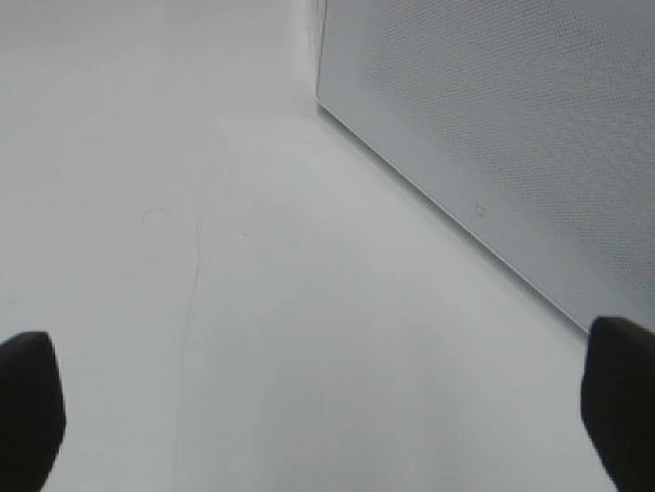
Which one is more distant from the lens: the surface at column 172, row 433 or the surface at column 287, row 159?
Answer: The surface at column 287, row 159
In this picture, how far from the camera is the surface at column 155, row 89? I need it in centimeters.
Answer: 55.3 cm
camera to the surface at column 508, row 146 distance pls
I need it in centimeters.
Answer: 40.3 cm
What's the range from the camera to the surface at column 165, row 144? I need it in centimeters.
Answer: 51.2 cm
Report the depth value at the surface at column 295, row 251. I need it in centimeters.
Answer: 45.7 cm
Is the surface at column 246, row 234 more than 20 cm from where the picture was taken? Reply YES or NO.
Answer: YES
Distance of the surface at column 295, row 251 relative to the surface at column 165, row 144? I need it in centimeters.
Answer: 14.6 cm
